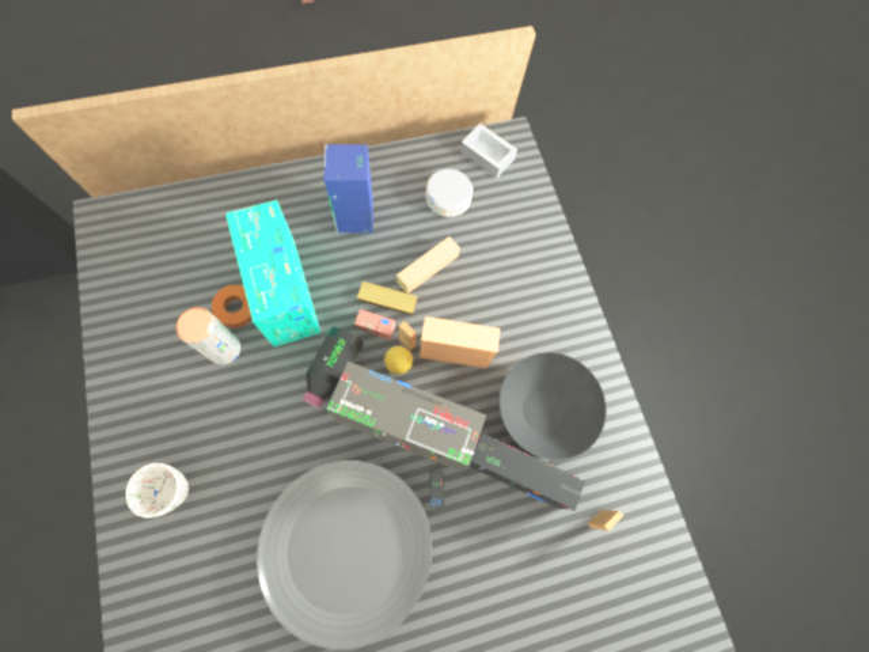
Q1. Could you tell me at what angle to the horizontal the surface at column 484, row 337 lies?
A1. 0°.

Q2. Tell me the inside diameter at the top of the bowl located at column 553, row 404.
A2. 165 mm.

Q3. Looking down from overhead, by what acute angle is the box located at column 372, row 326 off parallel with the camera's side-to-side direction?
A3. 18°.

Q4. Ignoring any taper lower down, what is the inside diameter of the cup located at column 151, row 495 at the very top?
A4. 65 mm.

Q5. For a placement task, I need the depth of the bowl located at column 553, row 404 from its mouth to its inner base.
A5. 58 mm.

